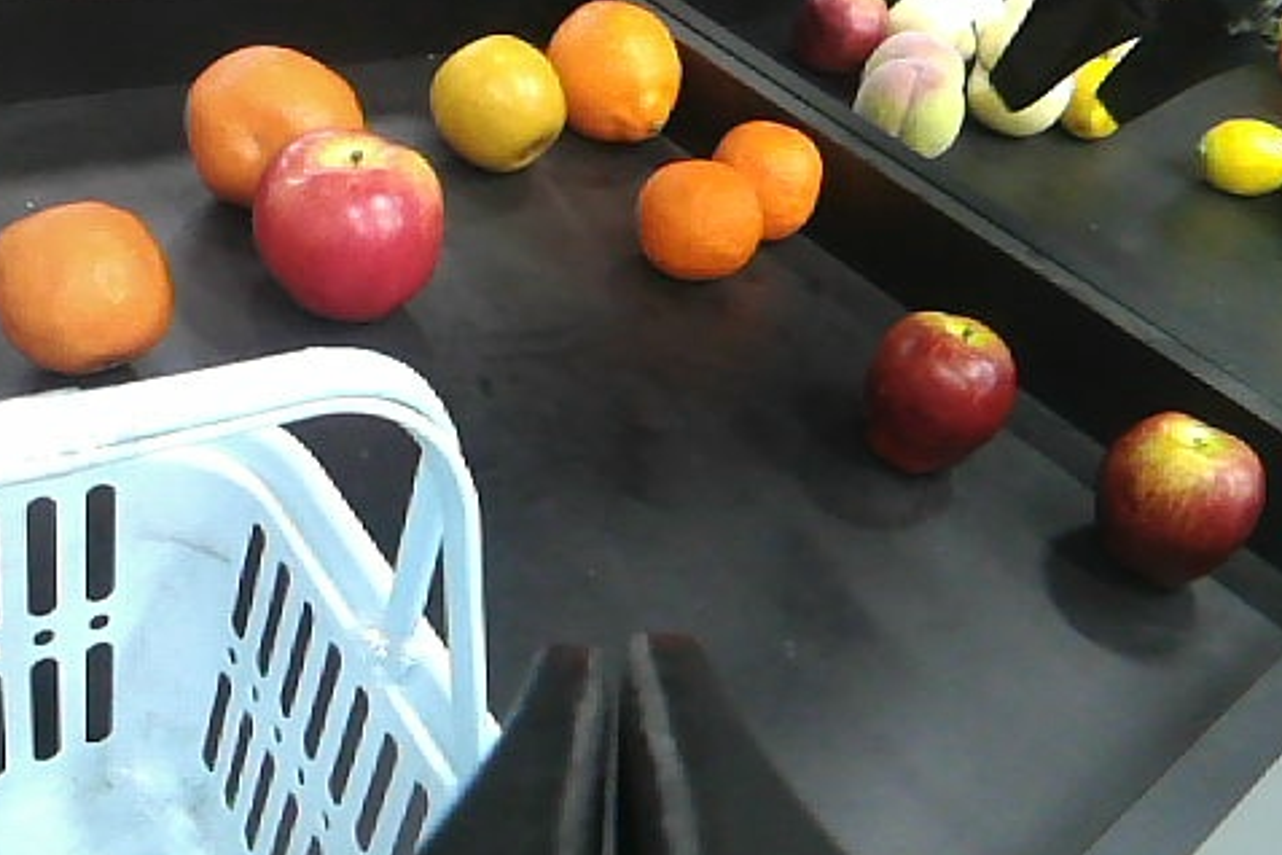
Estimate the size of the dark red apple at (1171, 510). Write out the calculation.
Real size ≈ 8.1 cm
Edges: (1141, 575), (1210, 426)
Size in the image = √((1210 - 1141)² + (575 - 426)²) = 164 px
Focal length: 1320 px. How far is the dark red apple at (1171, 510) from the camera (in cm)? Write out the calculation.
Depth = focal length · real size / size in the image = 1320 · 8.1 / 164 = 65.2 cm
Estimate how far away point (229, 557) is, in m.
0.406
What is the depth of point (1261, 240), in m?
1.065
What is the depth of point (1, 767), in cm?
43.4
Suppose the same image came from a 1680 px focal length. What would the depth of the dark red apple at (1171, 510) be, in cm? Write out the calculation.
Depth = focal length · real size / size in the image = 1680 · 8.1 / 164 = 83.0 cm
